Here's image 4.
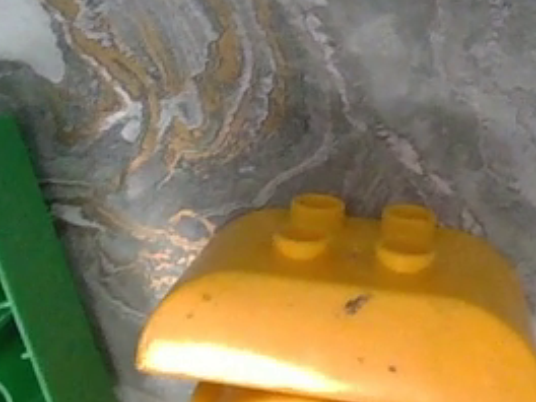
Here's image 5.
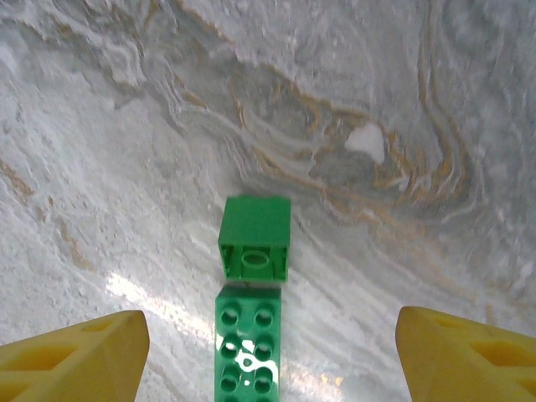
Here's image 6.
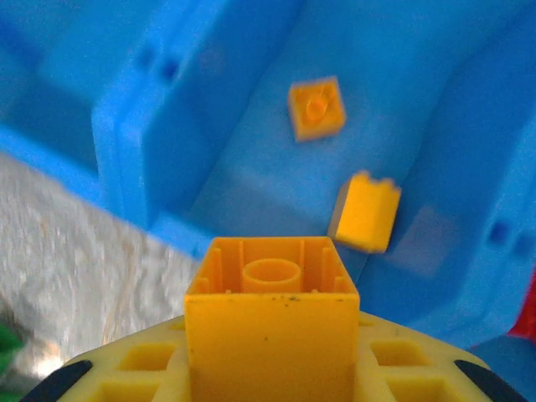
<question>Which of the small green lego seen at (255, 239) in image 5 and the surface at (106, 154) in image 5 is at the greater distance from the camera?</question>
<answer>The surface at (106, 154) in image 5.</answer>
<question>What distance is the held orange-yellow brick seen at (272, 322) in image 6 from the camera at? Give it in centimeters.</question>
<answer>6 centimeters.</answer>
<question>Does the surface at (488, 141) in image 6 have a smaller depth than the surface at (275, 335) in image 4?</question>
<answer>Nope.</answer>
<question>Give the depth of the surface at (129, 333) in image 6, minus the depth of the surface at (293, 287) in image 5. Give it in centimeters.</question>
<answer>4 centimeters.</answer>
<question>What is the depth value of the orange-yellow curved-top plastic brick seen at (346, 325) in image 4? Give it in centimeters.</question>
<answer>12 centimeters.</answer>
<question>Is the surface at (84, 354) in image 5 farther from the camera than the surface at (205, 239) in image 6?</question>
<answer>Nope.</answer>
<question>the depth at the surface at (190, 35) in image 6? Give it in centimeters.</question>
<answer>13 centimeters.</answer>
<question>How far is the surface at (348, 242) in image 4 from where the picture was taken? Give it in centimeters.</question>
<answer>13 centimeters.</answer>
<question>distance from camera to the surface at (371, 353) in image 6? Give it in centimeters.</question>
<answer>7 centimeters.</answer>
